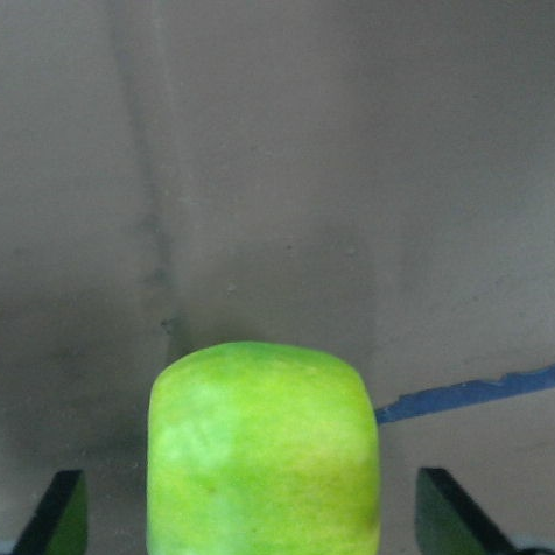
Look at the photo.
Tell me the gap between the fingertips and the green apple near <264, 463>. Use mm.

The green apple near <264, 463> is 16 millimetres away.

